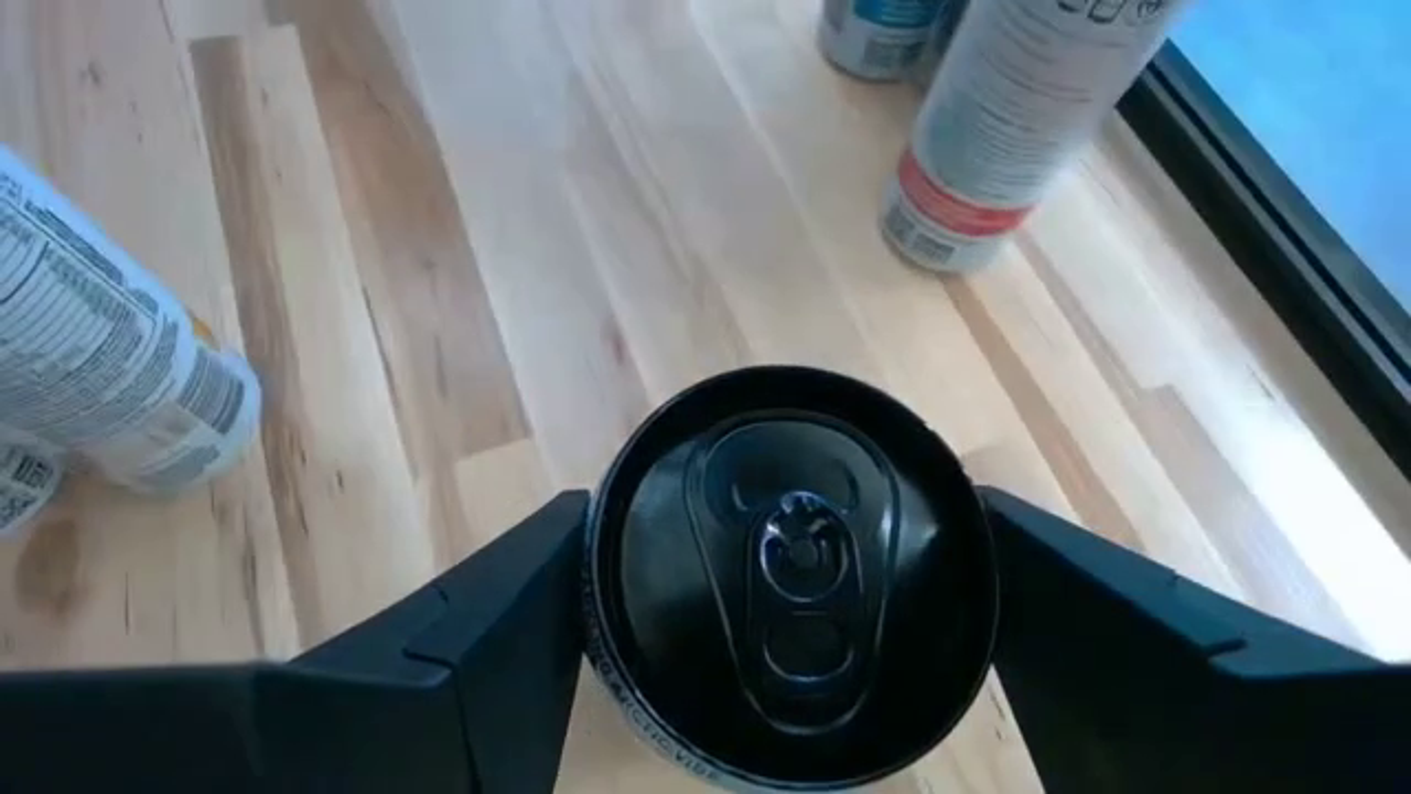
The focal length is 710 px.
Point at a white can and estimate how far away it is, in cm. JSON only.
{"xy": [1046, 58], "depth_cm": 20.4}
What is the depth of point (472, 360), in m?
0.267
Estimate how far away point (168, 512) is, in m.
0.234
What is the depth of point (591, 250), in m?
0.291
